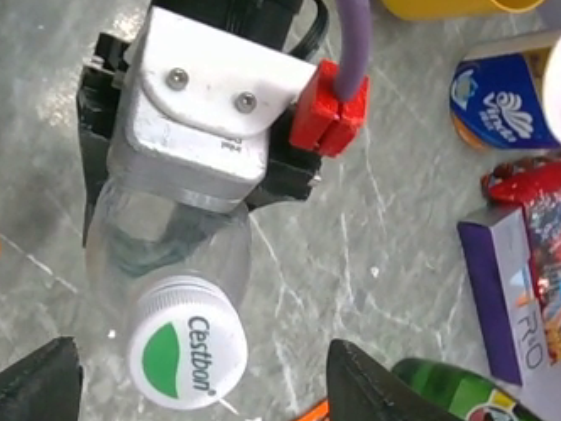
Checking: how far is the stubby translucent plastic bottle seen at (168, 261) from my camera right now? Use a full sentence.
The distance from the camera to the stubby translucent plastic bottle seen at (168, 261) is 20.8 centimeters.

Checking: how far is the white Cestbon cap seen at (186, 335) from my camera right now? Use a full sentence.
The distance from the camera to the white Cestbon cap seen at (186, 335) is 17.1 centimeters.

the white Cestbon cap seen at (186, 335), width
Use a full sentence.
The white Cestbon cap seen at (186, 335) is approximately 3.1 centimeters in width.

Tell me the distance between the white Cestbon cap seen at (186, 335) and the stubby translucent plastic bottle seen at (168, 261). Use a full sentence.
distance from the white Cestbon cap seen at (186, 335) to the stubby translucent plastic bottle seen at (168, 261) is roughly 4.3 centimeters

